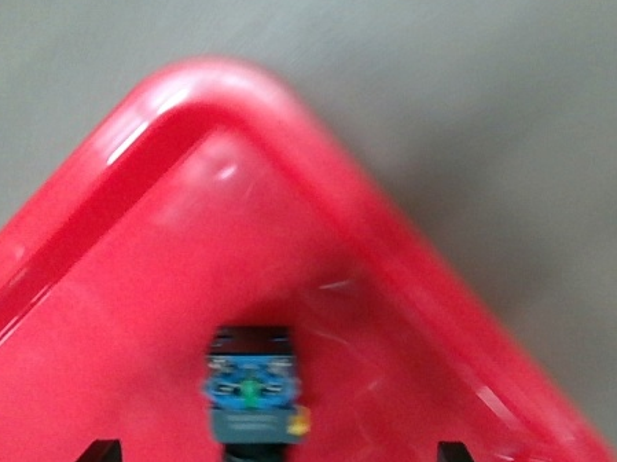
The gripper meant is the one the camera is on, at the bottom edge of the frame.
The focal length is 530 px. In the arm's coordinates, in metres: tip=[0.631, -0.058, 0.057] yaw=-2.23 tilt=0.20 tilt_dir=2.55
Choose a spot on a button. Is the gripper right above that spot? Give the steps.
Button: pixel (252, 409)
Where the gripper would land: (285, 389)
Error right in the picture ≈ -0.012 m
Error up in the picture ≈ -0.008 m
Picture right, in the arm's axes = (cos(yaw), sin(yaw)) = (cos(-2.23), sin(-2.23)) = (-0.612, -0.790)
Picture up, in the arm's axes = (-sin(yaw), cos(yaw)) = (0.790, -0.612)
Move = error right × picture right + error up × picture up = -0.012 × (-0.612, -0.790) + (-0.008) × (0.790, -0.612) = (0.001, 0.014) m
Goal = tip + move = (0.631, -0.058) + (0.001, 0.014) = (0.632, -0.044) m
Length of the move = √(0.001² + 0.014²) = 0.014 m
Lined up (within 0.02 m)? 0.014 < 0.02, so yes
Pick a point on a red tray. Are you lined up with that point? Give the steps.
Red tray: pixel (79, 371)
Where the gripper would land: (285, 389)
Error right in the picture ≈ -0.089 m
Error up in the picture ≈ -0.006 m (measured parallel to the ground, though from here the point appears above the landing spot)
Picture right, in the arm's axes = (cos(yaw), sin(yaw)) = (cos(-2.23), sin(-2.23)) = (-0.612, -0.790)
Picture up, in the arm's axes = (-sin(yaw), cos(yaw)) = (0.790, -0.612)
Move = error right × picture right + error up × picture up = -0.089 × (-0.612, -0.790) + (-0.006) × (0.790, -0.612) = (0.050, 0.074) m
Goal = tip + move = (0.631, -0.058) + (0.050, 0.074) = (0.681, 0.016) m
Length of the move = √(0.050² + 0.074²) = 0.089 m
Lined up (within 0.02 m)? 0.089 ≥ 0.02, so no
